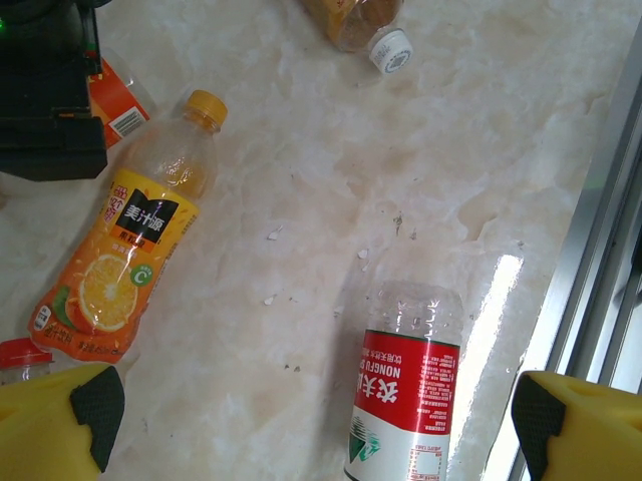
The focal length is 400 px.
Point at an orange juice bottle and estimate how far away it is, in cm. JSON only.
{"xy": [87, 316], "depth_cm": 24.2}
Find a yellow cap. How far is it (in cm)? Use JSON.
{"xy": [208, 104], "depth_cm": 28.8}
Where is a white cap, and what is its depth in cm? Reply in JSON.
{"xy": [391, 54], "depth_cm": 30.2}
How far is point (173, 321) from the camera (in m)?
0.30
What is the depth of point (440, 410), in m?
0.23
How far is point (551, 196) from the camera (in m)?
0.33
